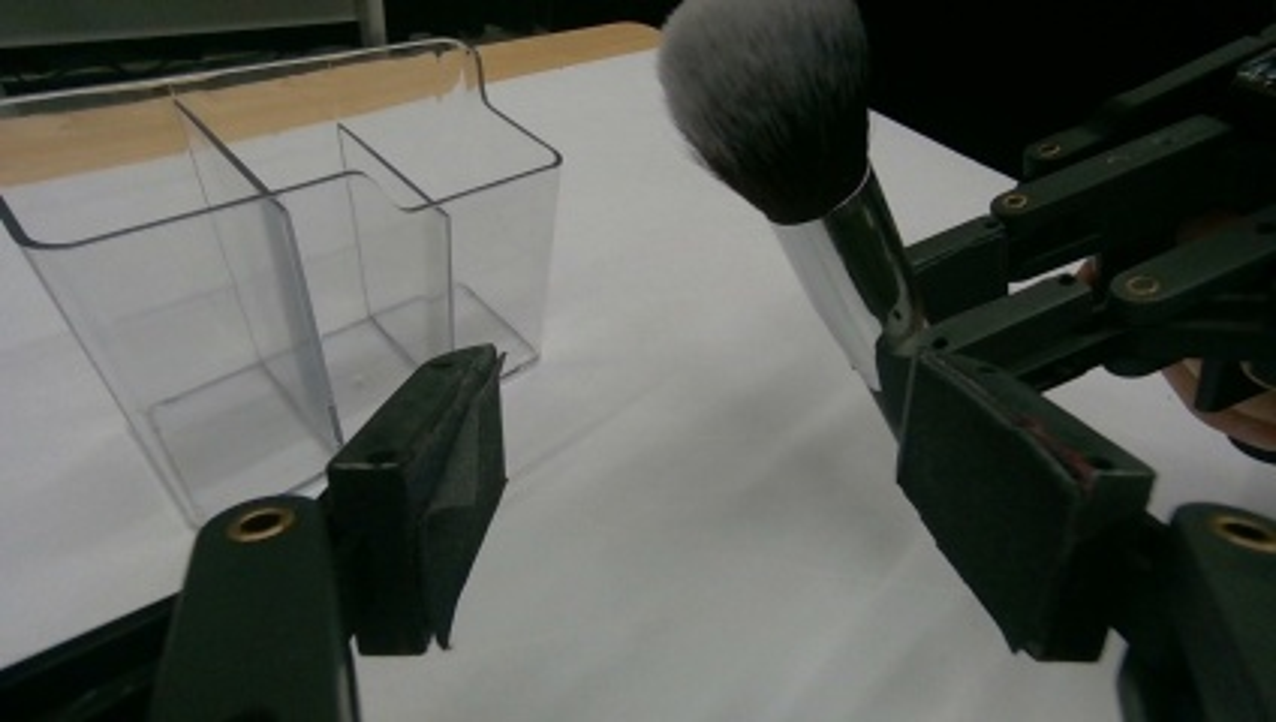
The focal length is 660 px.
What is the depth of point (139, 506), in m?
0.190
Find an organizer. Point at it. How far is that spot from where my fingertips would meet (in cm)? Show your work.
Where the fingertips would meet: pixel (694, 404), depth ≈ 11.4 cm
Organizer: pixel (278, 218), depth ≈ 14.2 cm
Ahead = object depth - fingertip depth = 14.2 - 11.4 = 2.8 cm
Right of the fingertips ≈ -8.8 cm
Down from the fingertips ≈ -3.9 cm
Distance = √(ahead² + right² + down²) = √(2.8² + (-8.8)² + (-3.9)²) = 10.0 cm
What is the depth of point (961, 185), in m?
0.441
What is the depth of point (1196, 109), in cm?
15.2
